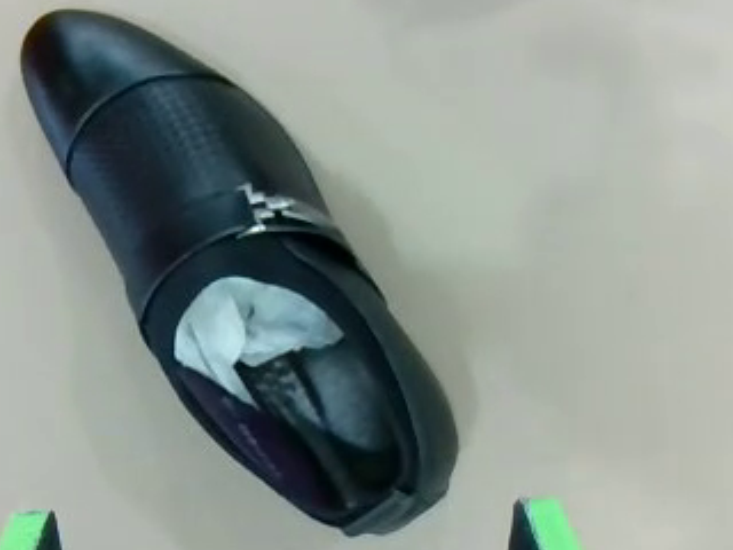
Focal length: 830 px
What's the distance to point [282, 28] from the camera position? approx. 36.9cm
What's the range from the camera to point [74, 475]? approx. 39.4cm
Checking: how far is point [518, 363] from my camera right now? approx. 36.4cm
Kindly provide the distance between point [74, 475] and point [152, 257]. approx. 16.0cm
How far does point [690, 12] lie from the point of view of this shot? approx. 34.6cm
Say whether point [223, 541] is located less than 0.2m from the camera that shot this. no
